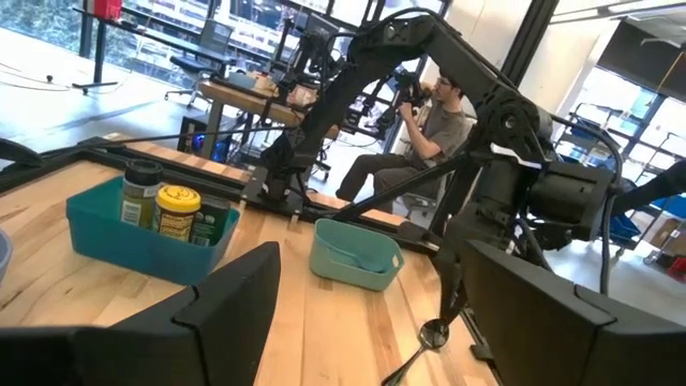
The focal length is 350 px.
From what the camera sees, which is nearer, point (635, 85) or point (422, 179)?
point (422, 179)

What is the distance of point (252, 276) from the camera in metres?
0.080

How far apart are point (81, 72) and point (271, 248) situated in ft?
16.128

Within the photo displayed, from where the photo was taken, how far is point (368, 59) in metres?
0.525

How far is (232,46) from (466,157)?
352.2 cm

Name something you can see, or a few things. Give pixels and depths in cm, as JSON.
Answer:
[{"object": "teal bin", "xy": [140, 241], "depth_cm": 41.4}, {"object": "metal spoon", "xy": [430, 342], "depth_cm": 49.5}, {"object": "table", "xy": [300, 332], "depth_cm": 43.6}, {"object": "small teal container", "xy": [354, 255], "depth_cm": 63.9}]

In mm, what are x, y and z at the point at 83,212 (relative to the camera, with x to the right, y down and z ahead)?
(-309, 19, 405)

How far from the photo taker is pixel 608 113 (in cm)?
395.4

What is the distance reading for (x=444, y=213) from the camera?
29.60 inches

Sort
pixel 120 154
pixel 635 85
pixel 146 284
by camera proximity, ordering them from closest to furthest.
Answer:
1. pixel 146 284
2. pixel 120 154
3. pixel 635 85

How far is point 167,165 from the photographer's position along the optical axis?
0.724 metres

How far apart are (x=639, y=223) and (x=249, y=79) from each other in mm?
4931

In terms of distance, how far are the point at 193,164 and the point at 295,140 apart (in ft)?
0.920

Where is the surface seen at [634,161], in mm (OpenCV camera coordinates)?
(3368, -409, 4005)

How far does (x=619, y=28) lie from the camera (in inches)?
150.77

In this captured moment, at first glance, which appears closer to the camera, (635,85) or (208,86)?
(208,86)

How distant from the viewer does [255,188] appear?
71.7cm

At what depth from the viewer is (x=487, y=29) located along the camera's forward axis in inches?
140.69
